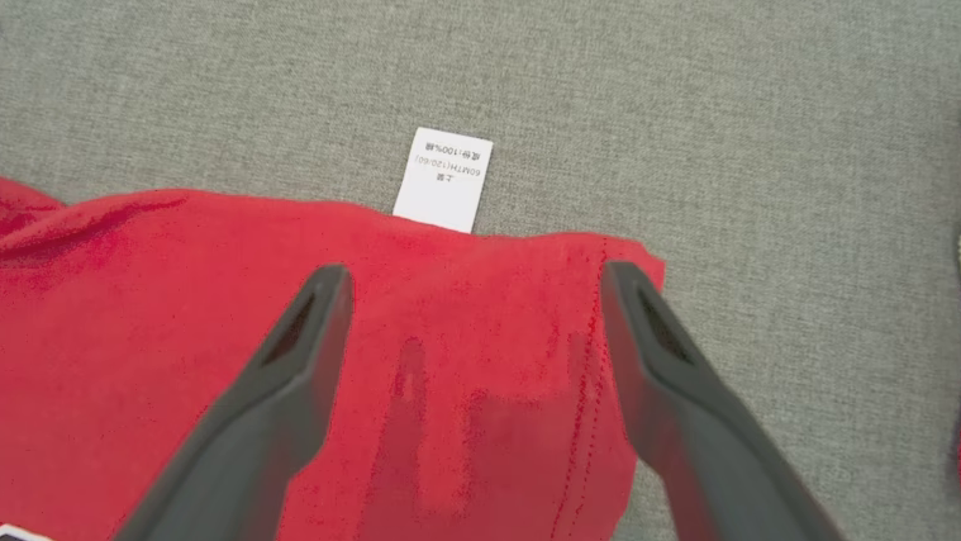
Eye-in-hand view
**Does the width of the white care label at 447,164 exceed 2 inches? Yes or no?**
no

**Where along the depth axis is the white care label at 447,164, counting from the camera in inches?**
approx. 8.1 inches

